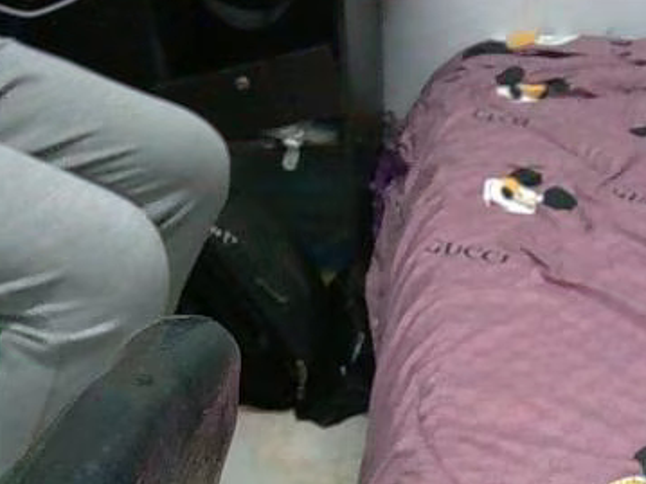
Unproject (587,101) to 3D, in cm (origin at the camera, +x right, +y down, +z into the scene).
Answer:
(44.1, -23.5, 121.3)

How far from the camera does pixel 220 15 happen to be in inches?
44.18

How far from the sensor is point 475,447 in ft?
1.83

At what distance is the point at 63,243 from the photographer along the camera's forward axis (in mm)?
691

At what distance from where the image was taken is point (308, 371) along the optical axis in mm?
1215

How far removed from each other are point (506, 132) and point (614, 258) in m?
0.38

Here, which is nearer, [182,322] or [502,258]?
[182,322]

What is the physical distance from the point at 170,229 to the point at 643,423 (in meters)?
0.60

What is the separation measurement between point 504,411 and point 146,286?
1.141 feet

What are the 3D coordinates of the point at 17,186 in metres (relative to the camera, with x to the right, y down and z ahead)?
(-0.267, -0.047, 0.704)

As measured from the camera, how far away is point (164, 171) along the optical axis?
0.90m

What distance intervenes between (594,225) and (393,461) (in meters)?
0.44

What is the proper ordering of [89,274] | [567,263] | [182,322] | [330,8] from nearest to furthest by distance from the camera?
[182,322] → [89,274] → [567,263] → [330,8]

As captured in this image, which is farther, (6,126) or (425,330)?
(6,126)

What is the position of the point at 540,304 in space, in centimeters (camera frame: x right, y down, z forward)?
(21.9, 6.3, 72.3)

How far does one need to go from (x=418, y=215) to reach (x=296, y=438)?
43.9cm

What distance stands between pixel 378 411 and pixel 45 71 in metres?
0.54

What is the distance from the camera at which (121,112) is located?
89.2 centimetres

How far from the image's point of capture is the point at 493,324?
2.305ft

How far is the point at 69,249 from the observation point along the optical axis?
2.267 ft

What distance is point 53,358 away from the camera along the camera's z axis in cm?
70.5

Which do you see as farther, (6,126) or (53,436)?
(6,126)

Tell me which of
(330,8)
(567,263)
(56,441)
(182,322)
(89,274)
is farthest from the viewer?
(330,8)
